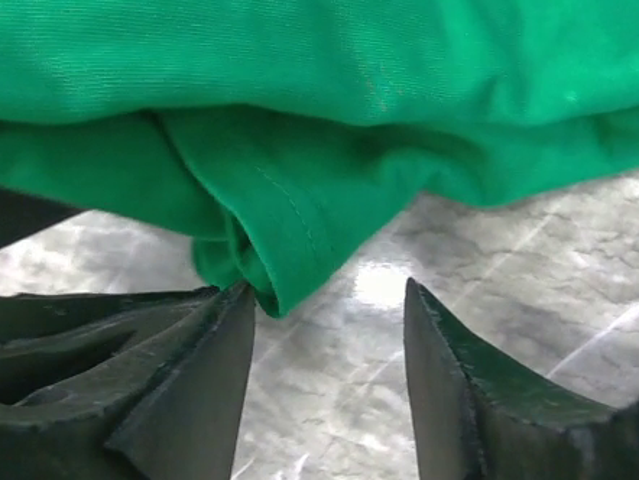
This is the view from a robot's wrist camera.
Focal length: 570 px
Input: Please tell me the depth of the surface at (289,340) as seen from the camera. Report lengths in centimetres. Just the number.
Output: 23.3
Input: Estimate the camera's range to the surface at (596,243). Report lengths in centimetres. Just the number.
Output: 18.0
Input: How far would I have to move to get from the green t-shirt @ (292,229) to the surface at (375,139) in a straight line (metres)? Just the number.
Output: 0.039
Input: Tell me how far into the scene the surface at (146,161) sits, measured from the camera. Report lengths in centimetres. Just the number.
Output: 13.4
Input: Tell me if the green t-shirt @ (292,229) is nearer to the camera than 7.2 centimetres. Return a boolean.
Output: false
